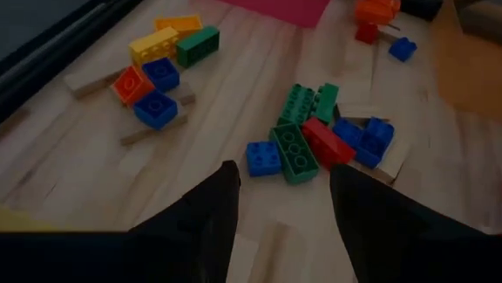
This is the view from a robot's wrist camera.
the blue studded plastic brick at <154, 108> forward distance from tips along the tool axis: 192 mm
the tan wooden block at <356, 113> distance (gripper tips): 284 mm
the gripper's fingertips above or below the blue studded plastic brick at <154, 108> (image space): Below
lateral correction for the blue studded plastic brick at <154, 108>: Left
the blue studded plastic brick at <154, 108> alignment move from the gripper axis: 126 mm left, 27 mm down
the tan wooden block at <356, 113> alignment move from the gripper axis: 112 mm right, 51 mm down
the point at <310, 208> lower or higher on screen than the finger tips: Lower
